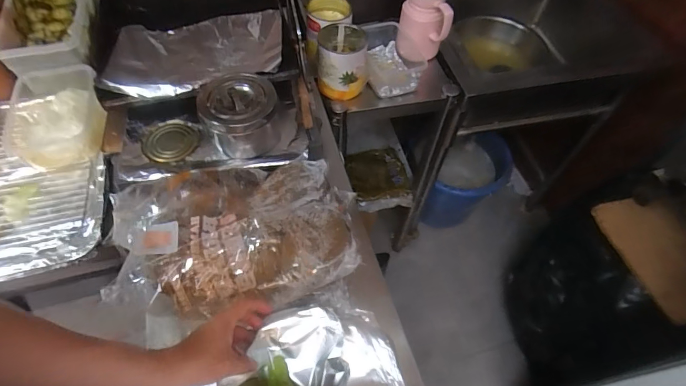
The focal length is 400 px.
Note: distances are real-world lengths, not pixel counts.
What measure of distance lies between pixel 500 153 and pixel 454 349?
66.3 cm

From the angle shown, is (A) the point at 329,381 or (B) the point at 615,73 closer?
(A) the point at 329,381

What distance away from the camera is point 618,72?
2.854ft

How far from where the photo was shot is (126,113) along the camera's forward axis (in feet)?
2.132

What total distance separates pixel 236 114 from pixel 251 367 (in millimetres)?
346

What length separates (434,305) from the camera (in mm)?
1361

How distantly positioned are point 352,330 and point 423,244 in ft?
3.239

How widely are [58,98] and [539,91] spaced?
97.6 centimetres

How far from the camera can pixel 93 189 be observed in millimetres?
667

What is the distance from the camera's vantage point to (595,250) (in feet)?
2.852

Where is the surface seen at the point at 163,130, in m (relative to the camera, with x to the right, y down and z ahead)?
(-0.301, -0.105, 0.665)

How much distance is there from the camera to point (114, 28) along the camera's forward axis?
696 millimetres

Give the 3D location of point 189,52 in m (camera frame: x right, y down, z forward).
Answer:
(-0.260, -0.237, 0.670)

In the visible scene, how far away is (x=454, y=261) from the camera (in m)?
1.457

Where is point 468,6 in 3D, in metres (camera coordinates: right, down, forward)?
(0.381, -0.566, 1.204)

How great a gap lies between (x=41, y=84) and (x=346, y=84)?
564 millimetres

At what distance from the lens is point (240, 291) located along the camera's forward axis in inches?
21.22

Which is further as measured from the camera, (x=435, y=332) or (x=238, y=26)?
(x=435, y=332)

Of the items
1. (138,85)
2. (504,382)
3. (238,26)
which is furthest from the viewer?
(504,382)

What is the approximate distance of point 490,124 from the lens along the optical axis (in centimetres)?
102.9

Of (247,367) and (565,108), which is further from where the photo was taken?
(565,108)

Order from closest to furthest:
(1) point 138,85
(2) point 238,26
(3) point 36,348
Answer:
(3) point 36,348
(1) point 138,85
(2) point 238,26

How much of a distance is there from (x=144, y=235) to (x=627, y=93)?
114.6 centimetres
